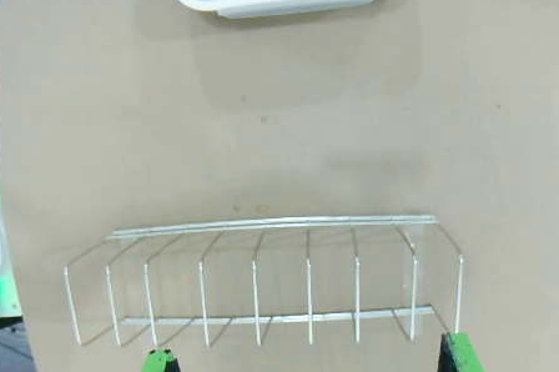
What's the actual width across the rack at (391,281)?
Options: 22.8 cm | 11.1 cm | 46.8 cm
11.1 cm
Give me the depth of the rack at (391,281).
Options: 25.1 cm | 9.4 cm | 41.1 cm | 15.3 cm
41.1 cm
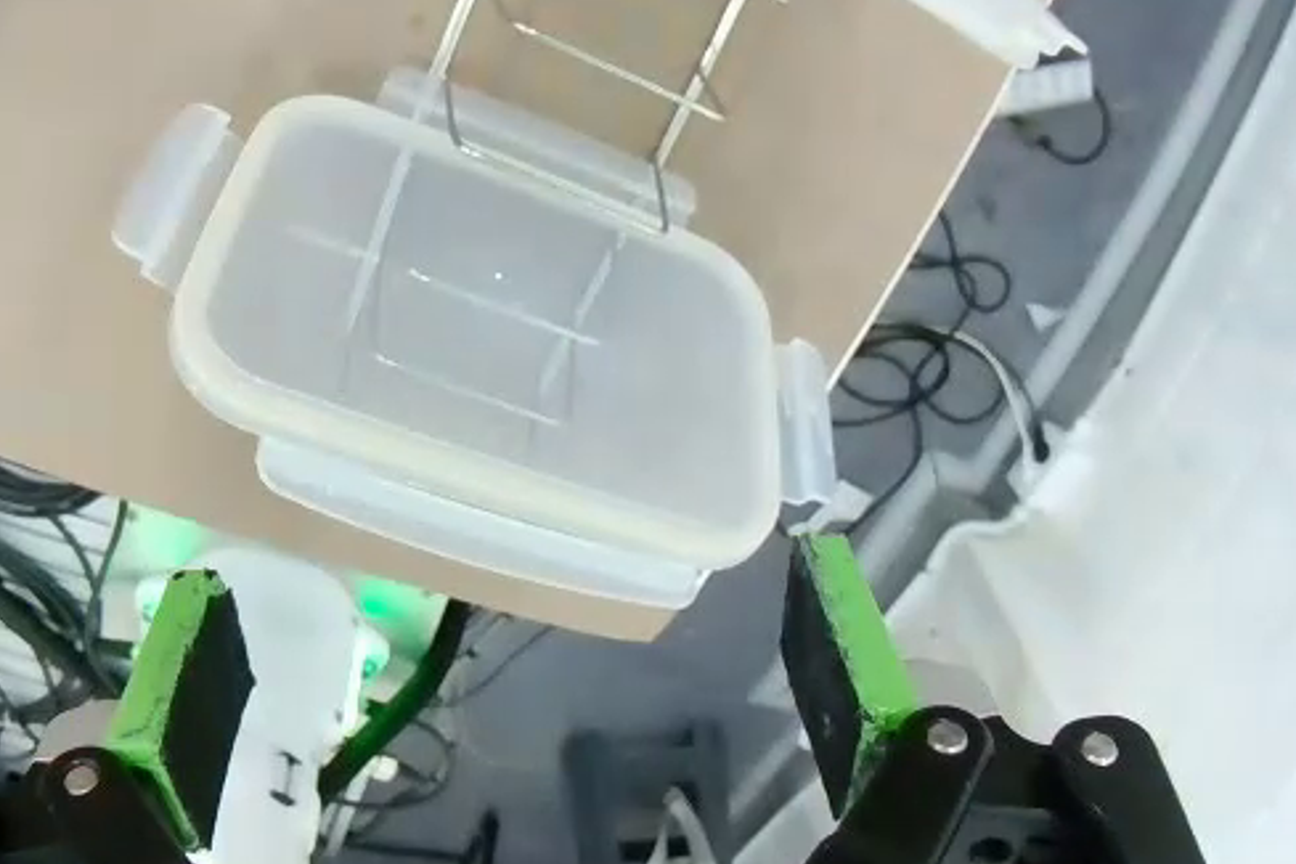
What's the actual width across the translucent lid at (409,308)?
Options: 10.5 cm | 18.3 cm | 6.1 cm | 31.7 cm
18.3 cm
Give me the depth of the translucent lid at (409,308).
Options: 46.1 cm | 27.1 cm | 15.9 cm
27.1 cm
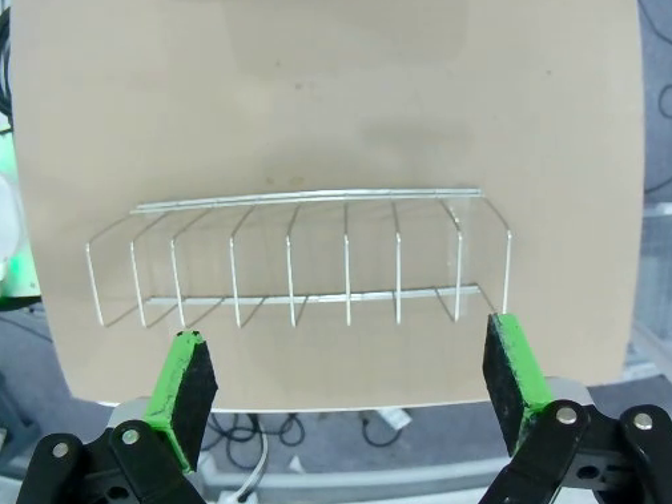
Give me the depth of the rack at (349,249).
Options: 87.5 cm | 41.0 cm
41.0 cm
